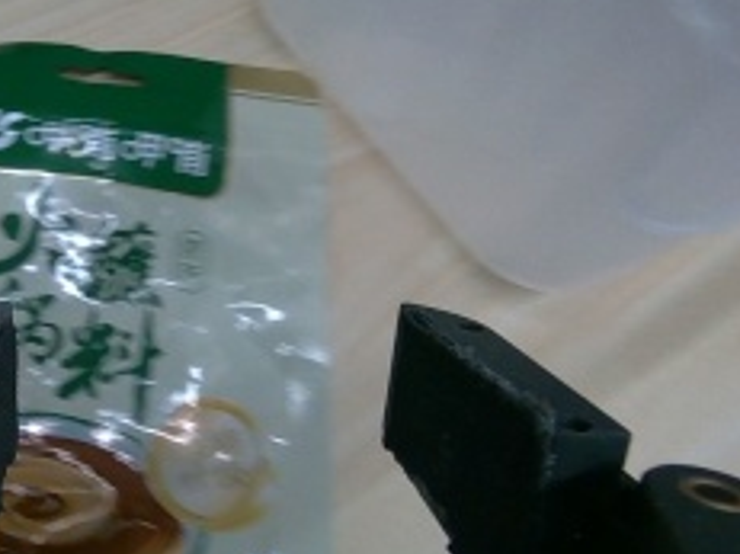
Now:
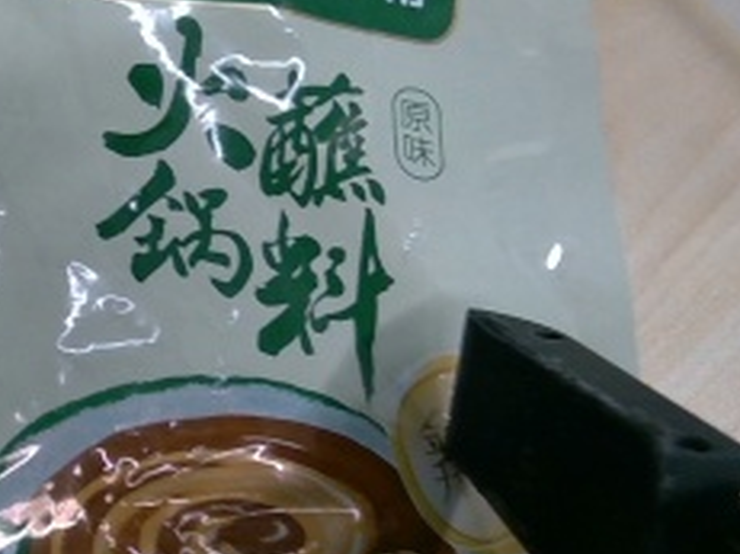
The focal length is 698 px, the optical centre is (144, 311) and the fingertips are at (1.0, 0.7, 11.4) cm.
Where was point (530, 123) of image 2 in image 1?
[272, 252]
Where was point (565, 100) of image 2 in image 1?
[302, 237]
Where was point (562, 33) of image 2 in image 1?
[303, 191]
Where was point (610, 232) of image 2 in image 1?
[326, 326]
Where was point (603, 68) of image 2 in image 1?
[334, 215]
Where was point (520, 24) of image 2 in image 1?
[274, 186]
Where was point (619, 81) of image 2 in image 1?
[346, 224]
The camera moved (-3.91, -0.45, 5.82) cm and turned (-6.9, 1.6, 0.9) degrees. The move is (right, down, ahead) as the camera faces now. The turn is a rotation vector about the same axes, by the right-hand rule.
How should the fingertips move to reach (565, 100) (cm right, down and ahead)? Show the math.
Match in image 1: (302, 237)
Lens distortion: small
Without the rotation = (302, 237) rotated by (6.9, -1.6, -0.9) degrees = (283, 149)
Disparity in x = 283 − 565 = -282 px
Pixels from centre = 283 − 144 = 139 px
Depth = (focal length × move right − pixels from centre × move ahead) ÷ disparity = (698 × (-3.91) − 139 × 5.82) ÷ (-282) = (-2729.18 − 808.98) ÷ (-282) = -3538.16 ÷ (-282) = 12.5 cm
Right of the camera = (x − centre x) × depth ÷ focal length = (565 − 144) × 12.5 ÷ 698 = 7.5 cm
Down from the camera = (y − centre y) × depth ÷ focal length = (100 − 311) × 12.5 ÷ 698 = -3.8 cm
Offset = (right, down, depth) − fingertips = (7.5, -3.8, 12.5) − (1.0, 0.7, 11.4) = (6.5, -4.5, 1.1) cm
Between the fingers? no
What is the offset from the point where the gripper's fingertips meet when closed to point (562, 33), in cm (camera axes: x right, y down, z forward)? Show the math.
Match in image 1: (303, 191)
Lens distortion: small
Without the rotation = (303, 191) rotated by (6.9, -1.6, -0.9) degrees = (284, 101)
Disparity in x = 284 − 562 = -278 px
Pixels from centre = 284 − 144 = 140 px
Depth = (focal length × move right − pixels from centre × move ahead) ÷ disparity = (698 × (-3.91) − 140 × 5.82) ÷ (-278) = (-2729.18 − 814.8) ÷ (-278) = -3543.98 ÷ (-278) = 12.7 cm
Right of the camera = (x − centre x) × depth ÷ focal length = (562 − 144) × 12.7 ÷ 698 = 7.6 cm
Down from the camera = (y − centre y) × depth ÷ focal length = (33 − 311) × 12.7 ÷ 698 = -5.1 cm
Offset = (right, down, depth) − fingertips = (7.6, -5.1, 12.7) − (1.0, 0.7, 11.4) = (6.6, -5.8, 1.3) cm
Between the fingers? no
